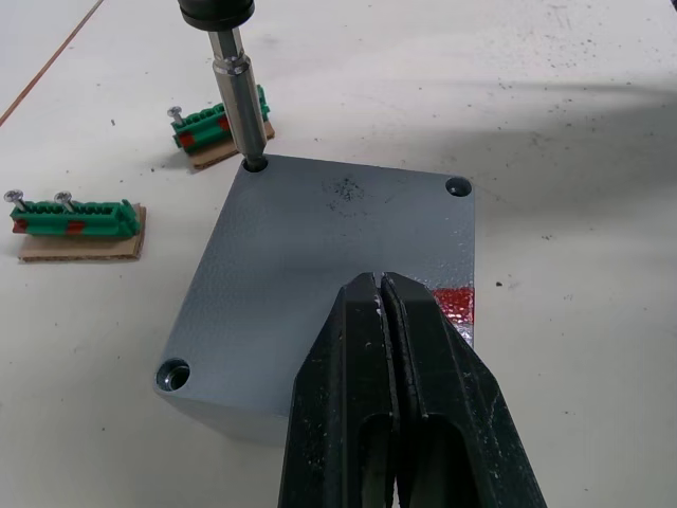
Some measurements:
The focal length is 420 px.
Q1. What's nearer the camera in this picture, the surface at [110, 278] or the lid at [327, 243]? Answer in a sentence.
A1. Of the surface at [110, 278] and the lid at [327, 243], the camera is closer to the lid at [327, 243].

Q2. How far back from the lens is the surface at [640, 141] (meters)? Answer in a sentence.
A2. Along the camera's viewing axis, the surface at [640, 141] is 0.210 meters out.

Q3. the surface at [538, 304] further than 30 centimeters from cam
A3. Nope

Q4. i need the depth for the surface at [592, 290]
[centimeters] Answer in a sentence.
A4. Relative to the camera, the surface at [592, 290] sits at a depth of 16.5 centimeters.

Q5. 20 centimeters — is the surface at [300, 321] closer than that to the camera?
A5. Yep

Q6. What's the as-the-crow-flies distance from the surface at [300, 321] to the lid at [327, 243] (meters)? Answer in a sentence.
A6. The lid at [327, 243] lies at a distance from the surface at [300, 321] of about 0.023 meters.

